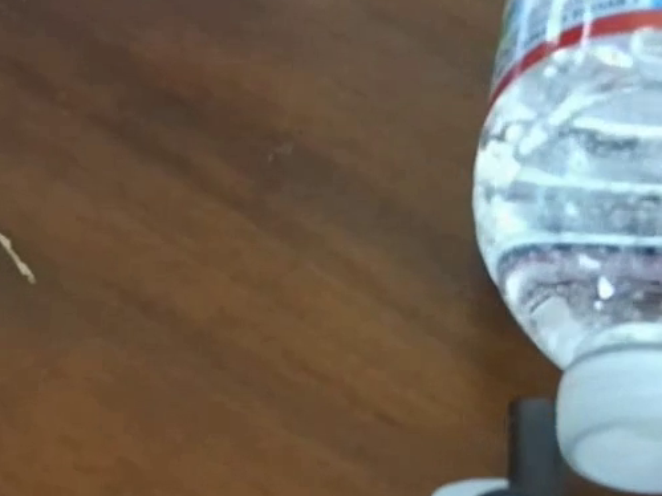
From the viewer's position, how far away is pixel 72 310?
20.4 centimetres

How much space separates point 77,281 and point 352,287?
5.5 cm

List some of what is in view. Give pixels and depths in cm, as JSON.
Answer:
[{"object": "dark brown table", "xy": [122, 458], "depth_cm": 18.3}]

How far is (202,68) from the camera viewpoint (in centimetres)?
24.1

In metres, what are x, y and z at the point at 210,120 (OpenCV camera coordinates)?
(-0.026, -0.028, 0.231)

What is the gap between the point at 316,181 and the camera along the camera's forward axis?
0.218 m

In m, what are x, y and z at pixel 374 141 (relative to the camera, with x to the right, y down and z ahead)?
(0.010, -0.024, 0.223)

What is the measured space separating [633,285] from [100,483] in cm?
10.2

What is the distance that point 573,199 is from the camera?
14.0 cm

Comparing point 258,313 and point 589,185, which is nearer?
point 589,185

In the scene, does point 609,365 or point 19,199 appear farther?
point 19,199

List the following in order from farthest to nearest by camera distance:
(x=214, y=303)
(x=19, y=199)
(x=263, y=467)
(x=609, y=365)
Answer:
1. (x=19, y=199)
2. (x=214, y=303)
3. (x=263, y=467)
4. (x=609, y=365)

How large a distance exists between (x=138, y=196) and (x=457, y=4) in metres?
0.092

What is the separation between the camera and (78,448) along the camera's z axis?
18.5 centimetres

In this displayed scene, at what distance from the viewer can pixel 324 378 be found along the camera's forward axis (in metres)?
0.188

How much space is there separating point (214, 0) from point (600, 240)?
0.480 feet

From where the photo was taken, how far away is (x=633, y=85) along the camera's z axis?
0.139 meters

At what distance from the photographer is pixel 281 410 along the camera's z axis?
0.608 ft
